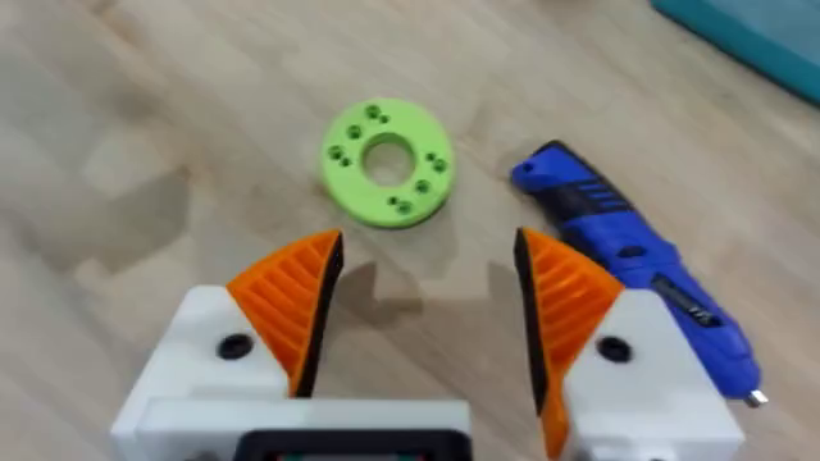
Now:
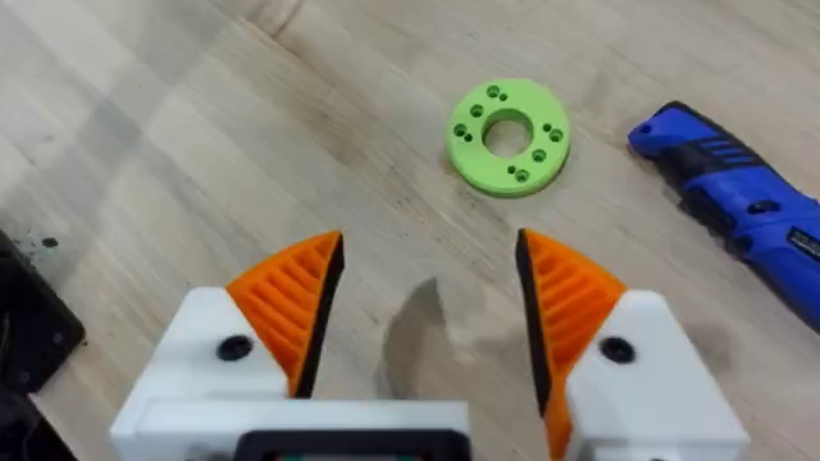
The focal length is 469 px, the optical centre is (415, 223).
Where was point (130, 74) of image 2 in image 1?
out of view
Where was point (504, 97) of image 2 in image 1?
[385, 120]
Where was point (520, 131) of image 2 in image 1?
[402, 156]
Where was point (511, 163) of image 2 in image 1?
[393, 193]
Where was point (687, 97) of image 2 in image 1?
[565, 136]
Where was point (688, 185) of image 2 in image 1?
[566, 225]
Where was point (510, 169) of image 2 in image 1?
[391, 200]
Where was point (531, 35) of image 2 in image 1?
[415, 52]
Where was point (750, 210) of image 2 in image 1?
[620, 254]
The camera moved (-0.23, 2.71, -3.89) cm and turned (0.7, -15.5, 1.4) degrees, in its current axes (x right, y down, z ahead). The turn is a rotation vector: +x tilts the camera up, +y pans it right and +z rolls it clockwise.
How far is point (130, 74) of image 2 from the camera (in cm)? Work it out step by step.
Same point in image 1: out of view, so can't triangulate
Estimated depth ≈ 43.3 cm
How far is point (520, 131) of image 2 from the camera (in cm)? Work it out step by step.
Same point in image 1: (402, 156)
Lens distortion: small
With the camera's turn undone = (402, 156) rotated by (-0.7, 15.5, -1.4) degrees = (529, 159)
Shift in y = 159 - 131 = 28 px
Pixels from centre = 159 - 223 = -64 px
Depth = (focal length × move down - pixels from centre × move ahead) / shift = (469 × 2.71 - (-64) × (-3.89)) / 28 = (1270.99 - 248.96) / 28 = 1022.03 / 28 = 36.5 cm
